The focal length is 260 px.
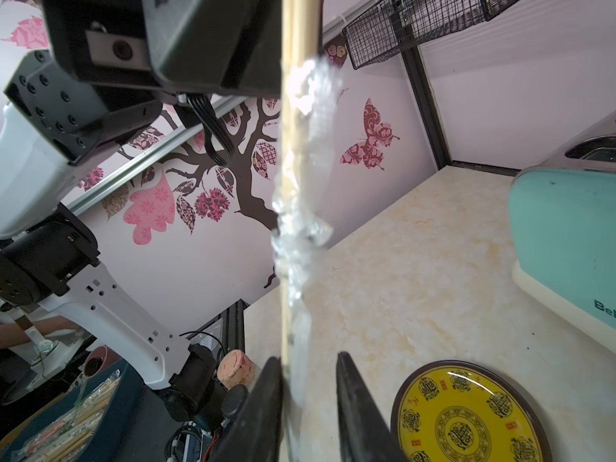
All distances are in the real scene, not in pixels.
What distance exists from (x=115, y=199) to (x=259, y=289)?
0.43m

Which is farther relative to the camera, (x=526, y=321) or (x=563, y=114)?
(x=563, y=114)

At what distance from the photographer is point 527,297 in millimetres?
371

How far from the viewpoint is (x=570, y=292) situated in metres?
0.30

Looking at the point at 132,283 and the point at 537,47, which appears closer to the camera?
the point at 537,47

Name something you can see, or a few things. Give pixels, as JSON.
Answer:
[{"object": "crinkled clear plastic sleeve", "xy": [304, 240]}]

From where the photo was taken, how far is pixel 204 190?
663 mm

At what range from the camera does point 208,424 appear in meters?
0.44

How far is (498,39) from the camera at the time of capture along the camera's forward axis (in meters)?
0.49

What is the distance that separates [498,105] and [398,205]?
302mm

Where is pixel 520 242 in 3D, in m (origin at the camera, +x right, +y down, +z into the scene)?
(0.279, 0.013, 0.340)

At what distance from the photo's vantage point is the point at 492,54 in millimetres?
514

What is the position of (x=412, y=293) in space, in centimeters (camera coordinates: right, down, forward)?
(19.1, 10.6, 47.8)

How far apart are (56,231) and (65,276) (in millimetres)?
52

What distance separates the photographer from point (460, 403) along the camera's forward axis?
31.8 cm

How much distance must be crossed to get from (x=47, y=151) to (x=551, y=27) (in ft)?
2.25

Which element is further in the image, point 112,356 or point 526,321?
point 112,356

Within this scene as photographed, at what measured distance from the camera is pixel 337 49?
0.63 metres
